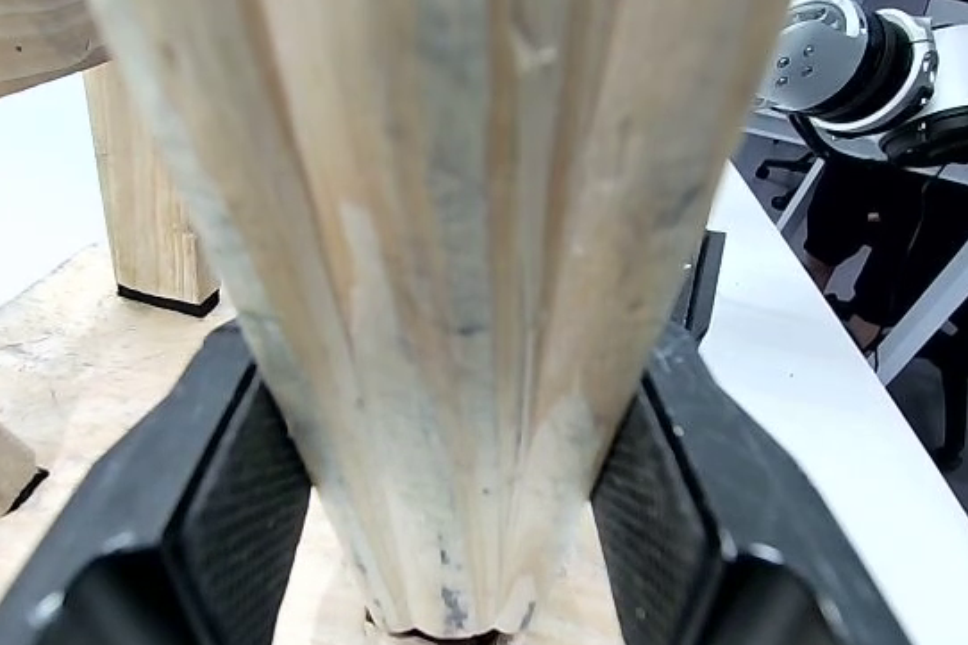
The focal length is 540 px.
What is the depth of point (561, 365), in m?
0.058
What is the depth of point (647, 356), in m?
0.060
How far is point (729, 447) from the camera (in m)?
0.057
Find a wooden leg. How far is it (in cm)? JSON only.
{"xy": [156, 254], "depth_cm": 23.7}
